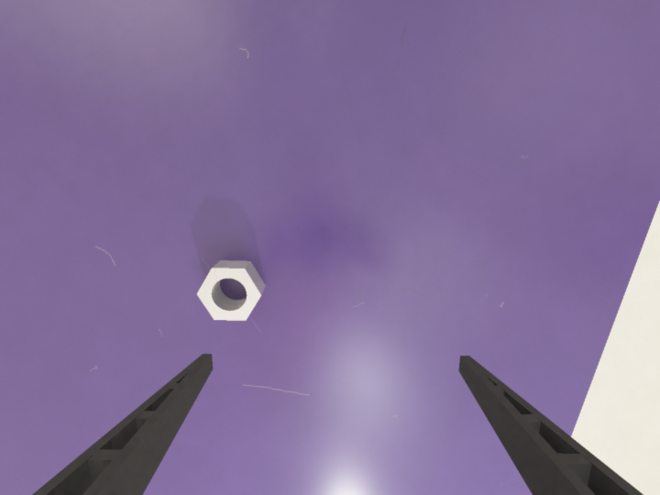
The distance between the camera and the nut seen at (x=224, y=302) comes out to 19.3 centimetres.
Relative to the camera, point (x=301, y=280) sits at a depth of 20.2 centimetres.
Looking at point (x=321, y=289) and point (x=410, y=455), the camera sits closer to point (x=321, y=289).
